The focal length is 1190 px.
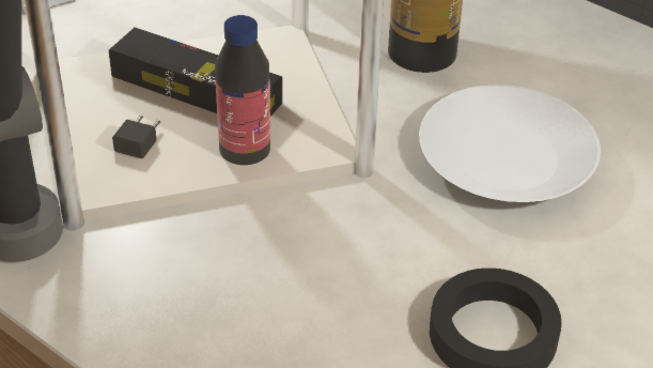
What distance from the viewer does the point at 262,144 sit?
3.729ft

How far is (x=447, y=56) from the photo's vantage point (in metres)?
1.277

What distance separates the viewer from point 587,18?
1.364 m

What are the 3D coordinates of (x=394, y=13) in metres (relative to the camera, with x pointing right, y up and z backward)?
(0.072, 0.180, -1.256)

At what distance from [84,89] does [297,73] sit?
220mm

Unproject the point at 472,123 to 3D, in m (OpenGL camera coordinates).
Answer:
(0.149, 0.061, -1.209)

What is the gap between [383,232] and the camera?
1.100 metres

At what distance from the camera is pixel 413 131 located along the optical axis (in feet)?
3.965

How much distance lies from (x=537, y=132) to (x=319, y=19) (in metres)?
0.298

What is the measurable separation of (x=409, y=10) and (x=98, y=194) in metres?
0.374

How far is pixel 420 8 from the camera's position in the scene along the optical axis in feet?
4.027

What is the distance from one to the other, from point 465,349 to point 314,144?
29.2cm

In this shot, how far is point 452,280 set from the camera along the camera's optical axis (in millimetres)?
1023

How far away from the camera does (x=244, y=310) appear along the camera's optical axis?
1026 millimetres

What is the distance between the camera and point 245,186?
1131mm

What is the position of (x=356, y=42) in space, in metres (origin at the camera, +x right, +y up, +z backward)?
(0.033, 0.157, -1.321)
